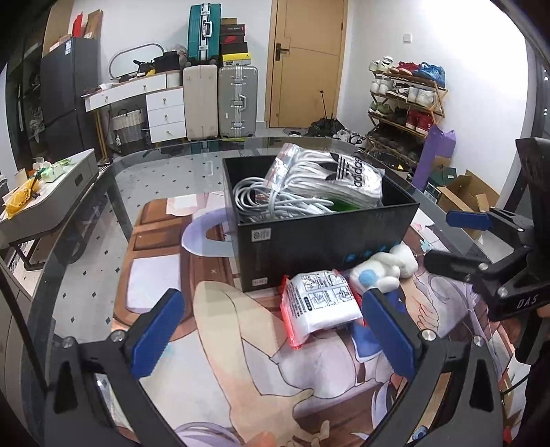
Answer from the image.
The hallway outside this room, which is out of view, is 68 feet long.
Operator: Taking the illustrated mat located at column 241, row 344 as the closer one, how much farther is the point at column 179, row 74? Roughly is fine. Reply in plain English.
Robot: Along the depth axis, the point at column 179, row 74 lies beyond the illustrated mat located at column 241, row 344 by 1.2 m.
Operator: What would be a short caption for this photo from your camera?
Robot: Black bin on an illustrated mat
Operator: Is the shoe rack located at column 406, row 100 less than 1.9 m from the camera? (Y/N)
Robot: Y
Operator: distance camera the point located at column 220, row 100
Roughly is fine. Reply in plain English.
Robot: The point located at column 220, row 100 sits 1.6 m from the camera.
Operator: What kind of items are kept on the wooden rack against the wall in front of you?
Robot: Shoes
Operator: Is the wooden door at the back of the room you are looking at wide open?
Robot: No, the wooden door is closed.
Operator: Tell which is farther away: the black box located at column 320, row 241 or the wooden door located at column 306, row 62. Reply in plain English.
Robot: Between the black box located at column 320, row 241 and the wooden door located at column 306, row 62, the more distant from the lens is the wooden door.
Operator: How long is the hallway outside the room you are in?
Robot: The hallway is 68 feet long.
